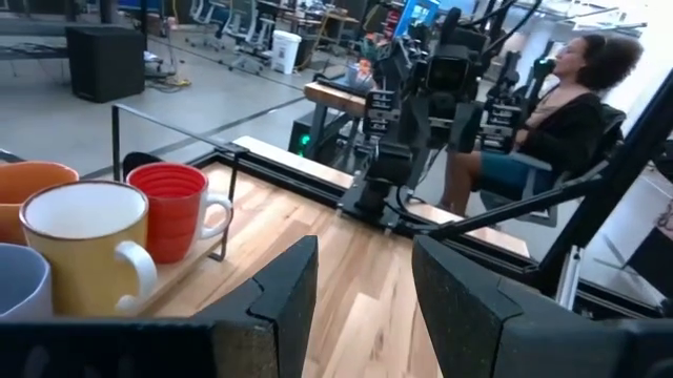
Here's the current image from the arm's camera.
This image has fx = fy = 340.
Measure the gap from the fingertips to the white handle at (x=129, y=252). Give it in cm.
Distance is 26 cm.
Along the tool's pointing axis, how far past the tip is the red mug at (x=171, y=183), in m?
Around 0.31 m forward.
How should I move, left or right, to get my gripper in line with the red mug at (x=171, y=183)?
Left, judging by the image.
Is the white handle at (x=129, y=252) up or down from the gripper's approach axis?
The gripper should go down.
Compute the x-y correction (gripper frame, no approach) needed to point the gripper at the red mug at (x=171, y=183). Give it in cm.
You'd move 22 cm left and 8 cm down.
